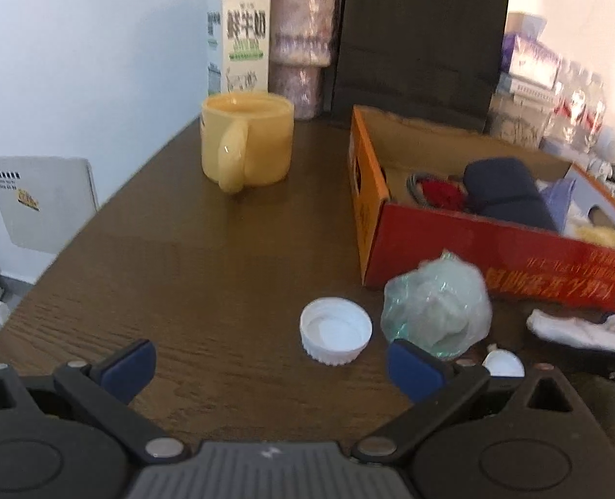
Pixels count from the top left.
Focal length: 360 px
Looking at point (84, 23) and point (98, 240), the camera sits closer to point (98, 240).
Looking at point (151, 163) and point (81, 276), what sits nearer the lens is point (81, 276).
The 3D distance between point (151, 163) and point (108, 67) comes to 0.439 meters.
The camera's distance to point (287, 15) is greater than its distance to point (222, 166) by 0.158 meters.
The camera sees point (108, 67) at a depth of 0.618 meters.
